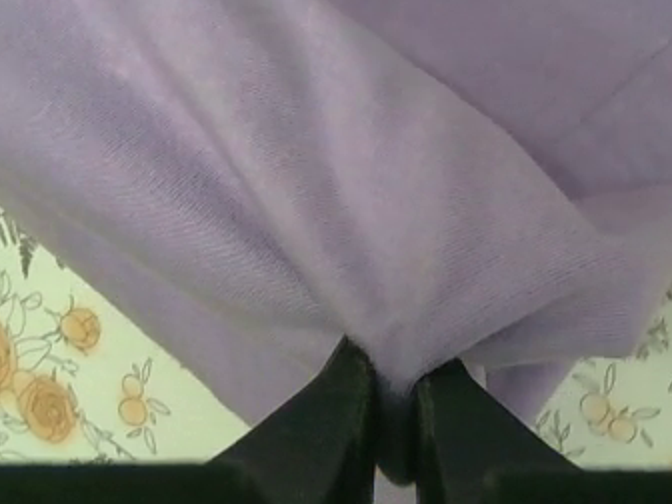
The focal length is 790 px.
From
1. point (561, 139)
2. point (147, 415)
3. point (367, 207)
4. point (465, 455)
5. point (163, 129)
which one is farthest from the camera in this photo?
point (147, 415)

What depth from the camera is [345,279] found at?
134 millimetres

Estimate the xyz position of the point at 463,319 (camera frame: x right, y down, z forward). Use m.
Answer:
(0.020, 0.011, 0.123)

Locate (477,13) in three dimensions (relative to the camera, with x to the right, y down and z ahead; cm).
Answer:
(4.3, -7.3, 23.5)

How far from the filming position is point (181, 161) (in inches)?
6.24

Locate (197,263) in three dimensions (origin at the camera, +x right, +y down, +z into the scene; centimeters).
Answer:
(-2.6, 0.2, 15.5)

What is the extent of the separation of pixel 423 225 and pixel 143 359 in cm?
20.4

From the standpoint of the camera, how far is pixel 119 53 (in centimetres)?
16.8

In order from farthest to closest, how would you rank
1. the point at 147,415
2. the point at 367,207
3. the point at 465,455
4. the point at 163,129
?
the point at 147,415, the point at 163,129, the point at 367,207, the point at 465,455

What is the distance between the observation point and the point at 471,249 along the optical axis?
0.13 meters

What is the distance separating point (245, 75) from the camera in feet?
0.51

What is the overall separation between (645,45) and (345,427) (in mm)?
171

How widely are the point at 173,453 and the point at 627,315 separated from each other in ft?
0.68

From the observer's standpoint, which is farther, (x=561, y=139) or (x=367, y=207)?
(x=561, y=139)

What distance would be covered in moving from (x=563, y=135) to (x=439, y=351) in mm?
127

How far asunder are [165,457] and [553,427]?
0.15m

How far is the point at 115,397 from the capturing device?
1.036ft

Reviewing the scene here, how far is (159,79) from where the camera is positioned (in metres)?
0.16

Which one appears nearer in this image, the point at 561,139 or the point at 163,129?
the point at 163,129

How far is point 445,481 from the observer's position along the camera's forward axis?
73mm

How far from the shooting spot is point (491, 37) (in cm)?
23.4
